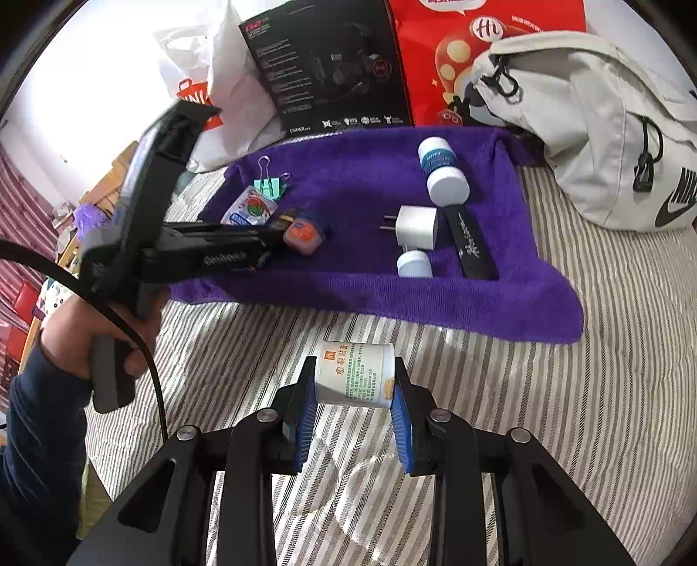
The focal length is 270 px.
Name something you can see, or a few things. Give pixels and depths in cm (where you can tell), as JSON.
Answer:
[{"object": "white jar", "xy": [355, 379], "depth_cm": 10.0}, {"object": "grey backpack", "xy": [588, 131]}, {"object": "towel", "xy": [370, 296], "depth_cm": 16.8}]

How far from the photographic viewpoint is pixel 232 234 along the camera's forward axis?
0.165 meters

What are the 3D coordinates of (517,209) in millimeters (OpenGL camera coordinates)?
(123, 66, -166)

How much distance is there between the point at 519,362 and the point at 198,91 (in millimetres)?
495

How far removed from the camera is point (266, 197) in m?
0.264

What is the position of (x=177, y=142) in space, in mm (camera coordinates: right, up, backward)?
(-95, 84, -104)

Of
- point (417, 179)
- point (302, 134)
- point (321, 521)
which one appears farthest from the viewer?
point (302, 134)

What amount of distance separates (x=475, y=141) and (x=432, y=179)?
0.093 m

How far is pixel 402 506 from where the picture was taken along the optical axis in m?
0.120

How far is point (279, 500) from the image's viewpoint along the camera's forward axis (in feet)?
0.444

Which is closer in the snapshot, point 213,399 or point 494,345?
point 494,345

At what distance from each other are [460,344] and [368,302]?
67 millimetres

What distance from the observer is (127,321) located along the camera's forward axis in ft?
0.424

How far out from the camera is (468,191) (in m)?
0.200

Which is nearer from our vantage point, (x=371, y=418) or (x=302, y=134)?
(x=371, y=418)

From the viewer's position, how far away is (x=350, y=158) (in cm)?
28.9

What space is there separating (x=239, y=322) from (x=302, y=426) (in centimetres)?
16.7

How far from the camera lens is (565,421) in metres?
0.116
